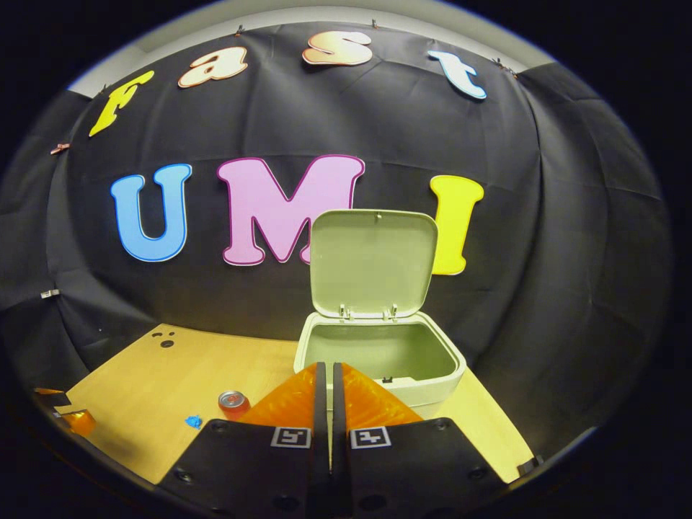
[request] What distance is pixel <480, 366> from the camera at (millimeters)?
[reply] Roughly 718 millimeters.
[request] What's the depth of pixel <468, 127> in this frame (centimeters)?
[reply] Roughly 47.2 centimeters.
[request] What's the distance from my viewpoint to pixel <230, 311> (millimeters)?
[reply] Roughly 633 millimeters.
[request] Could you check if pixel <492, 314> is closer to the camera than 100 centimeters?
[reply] Yes.
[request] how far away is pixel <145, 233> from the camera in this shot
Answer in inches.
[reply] Roughly 18.6 inches.
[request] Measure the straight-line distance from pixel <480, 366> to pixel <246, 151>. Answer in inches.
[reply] Roughly 44.6 inches.
